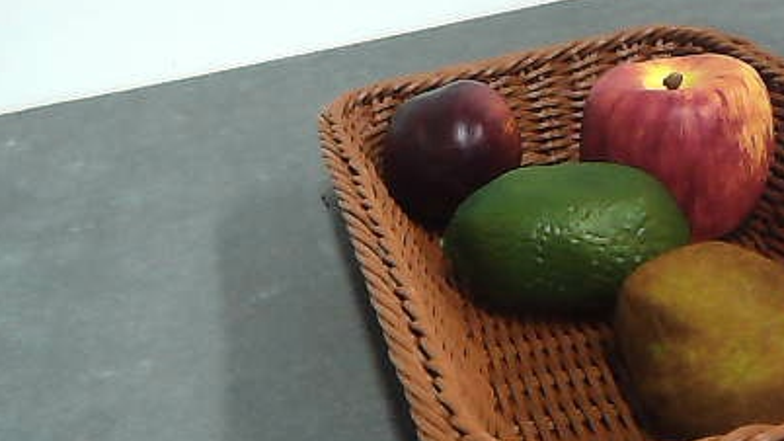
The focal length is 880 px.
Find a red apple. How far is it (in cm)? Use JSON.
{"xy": [689, 118], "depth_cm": 32.6}
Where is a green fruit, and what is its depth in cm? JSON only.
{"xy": [547, 239], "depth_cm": 31.0}
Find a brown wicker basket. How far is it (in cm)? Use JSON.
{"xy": [519, 410], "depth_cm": 29.8}
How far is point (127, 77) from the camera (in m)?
0.702
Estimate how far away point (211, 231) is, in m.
0.474
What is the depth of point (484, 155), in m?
0.380
